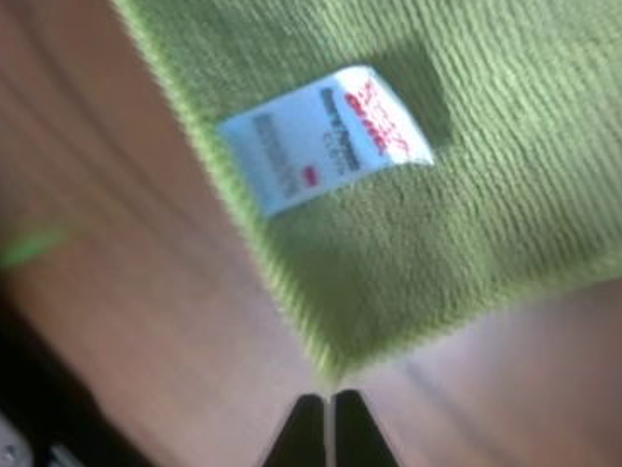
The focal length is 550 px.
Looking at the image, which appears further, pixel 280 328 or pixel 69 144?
pixel 69 144

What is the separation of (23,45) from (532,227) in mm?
163

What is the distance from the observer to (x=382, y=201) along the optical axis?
0.118 m

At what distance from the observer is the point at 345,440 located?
0.073 metres

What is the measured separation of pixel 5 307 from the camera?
25.8cm

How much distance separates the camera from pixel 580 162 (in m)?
0.097

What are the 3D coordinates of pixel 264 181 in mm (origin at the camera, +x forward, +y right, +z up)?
(125, -10, 12)

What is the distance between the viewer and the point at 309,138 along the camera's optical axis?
11.8 cm

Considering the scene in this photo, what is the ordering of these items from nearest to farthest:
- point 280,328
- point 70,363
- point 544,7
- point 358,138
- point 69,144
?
point 544,7 < point 358,138 < point 280,328 < point 69,144 < point 70,363

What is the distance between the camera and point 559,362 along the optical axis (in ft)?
0.380

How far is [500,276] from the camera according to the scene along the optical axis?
0.369ft

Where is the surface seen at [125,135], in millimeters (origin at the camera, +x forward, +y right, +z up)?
(165, -55, 29)

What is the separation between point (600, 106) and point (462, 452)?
91mm

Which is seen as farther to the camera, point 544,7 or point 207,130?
point 207,130

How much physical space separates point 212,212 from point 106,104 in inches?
1.84

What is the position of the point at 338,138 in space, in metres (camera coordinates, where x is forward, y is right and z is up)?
(0.116, 0.006, 0.020)

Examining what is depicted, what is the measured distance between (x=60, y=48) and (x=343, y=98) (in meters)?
0.103

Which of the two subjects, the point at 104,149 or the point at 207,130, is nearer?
the point at 207,130

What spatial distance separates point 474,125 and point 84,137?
12.6cm

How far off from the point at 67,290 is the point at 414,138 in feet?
0.546

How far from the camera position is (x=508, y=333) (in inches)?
4.71

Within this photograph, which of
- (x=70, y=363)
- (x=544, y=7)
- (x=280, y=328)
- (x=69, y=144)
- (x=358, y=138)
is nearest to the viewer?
(x=544, y=7)

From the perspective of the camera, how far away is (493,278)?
0.113 metres
